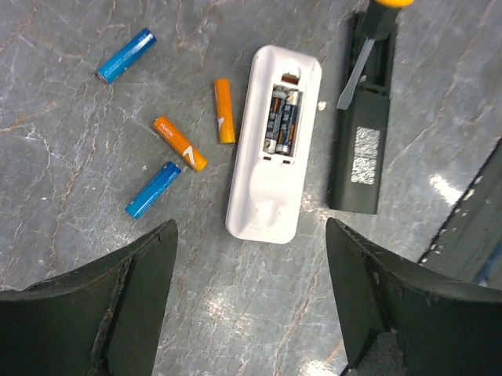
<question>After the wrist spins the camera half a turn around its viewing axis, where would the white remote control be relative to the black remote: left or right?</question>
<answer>Right</answer>
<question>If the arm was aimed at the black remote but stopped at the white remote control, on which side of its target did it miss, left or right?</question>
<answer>Left</answer>
